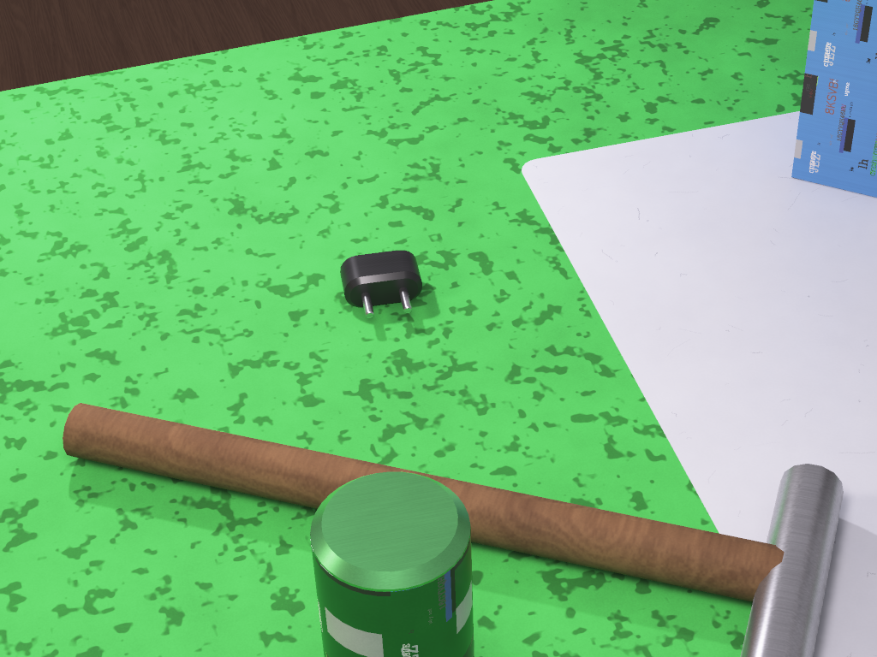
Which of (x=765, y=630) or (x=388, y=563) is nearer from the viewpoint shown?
(x=388, y=563)

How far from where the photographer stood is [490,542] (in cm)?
71.1

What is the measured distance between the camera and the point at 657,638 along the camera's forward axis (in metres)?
0.682

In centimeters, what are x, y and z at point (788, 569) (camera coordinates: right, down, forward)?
(14.0, 9.6, 67.3)

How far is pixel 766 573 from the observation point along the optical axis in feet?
2.220

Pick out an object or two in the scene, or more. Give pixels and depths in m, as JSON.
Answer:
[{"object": "hammer", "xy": [524, 519], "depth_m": 0.702}]

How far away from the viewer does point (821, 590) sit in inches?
26.54

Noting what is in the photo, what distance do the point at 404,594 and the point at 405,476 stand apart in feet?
0.152

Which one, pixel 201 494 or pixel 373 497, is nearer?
pixel 373 497

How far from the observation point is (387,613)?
543 mm

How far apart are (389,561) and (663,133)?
48.3cm

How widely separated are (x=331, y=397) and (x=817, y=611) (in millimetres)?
254

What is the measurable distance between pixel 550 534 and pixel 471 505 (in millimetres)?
36

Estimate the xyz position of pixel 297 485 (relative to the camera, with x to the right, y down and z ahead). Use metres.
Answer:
(-0.061, 0.068, 0.727)

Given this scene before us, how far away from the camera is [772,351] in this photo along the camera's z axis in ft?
2.671

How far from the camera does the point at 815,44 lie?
0.867m

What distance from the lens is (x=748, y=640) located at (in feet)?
2.148

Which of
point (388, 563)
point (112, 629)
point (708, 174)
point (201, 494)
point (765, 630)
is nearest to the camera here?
point (388, 563)
